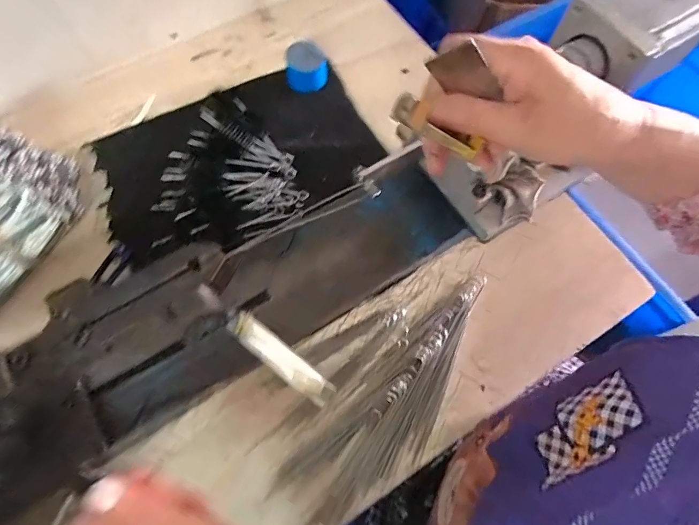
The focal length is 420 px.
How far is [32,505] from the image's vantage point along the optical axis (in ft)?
1.130

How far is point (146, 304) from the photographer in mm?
283

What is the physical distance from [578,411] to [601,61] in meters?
0.291

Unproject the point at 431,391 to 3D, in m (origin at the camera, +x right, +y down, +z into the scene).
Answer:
(0.080, 0.126, 0.410)

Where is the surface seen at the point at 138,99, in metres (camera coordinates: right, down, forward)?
(-0.284, -0.220, 0.567)

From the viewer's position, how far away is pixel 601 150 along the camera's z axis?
0.250 m

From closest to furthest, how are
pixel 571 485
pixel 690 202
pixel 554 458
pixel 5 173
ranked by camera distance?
pixel 571 485, pixel 554 458, pixel 690 202, pixel 5 173

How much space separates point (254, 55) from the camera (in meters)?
0.569

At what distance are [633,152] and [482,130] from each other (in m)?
0.094

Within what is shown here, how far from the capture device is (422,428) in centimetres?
39.8

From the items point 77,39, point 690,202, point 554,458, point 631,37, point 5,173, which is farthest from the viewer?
point 77,39

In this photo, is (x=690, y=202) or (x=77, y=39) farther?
(x=77, y=39)

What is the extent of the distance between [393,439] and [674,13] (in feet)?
1.431

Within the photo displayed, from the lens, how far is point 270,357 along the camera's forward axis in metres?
0.302

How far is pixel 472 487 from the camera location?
0.292m

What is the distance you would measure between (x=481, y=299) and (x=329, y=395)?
0.188 meters

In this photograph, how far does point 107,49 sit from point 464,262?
51.0 cm

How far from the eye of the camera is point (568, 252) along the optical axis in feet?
1.557

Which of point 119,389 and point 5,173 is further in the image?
point 5,173

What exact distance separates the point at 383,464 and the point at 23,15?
2.031 feet

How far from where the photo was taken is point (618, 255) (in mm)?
473

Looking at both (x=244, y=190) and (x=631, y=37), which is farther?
(x=244, y=190)

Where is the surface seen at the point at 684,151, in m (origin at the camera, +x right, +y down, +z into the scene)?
(0.205, -0.068, 0.257)
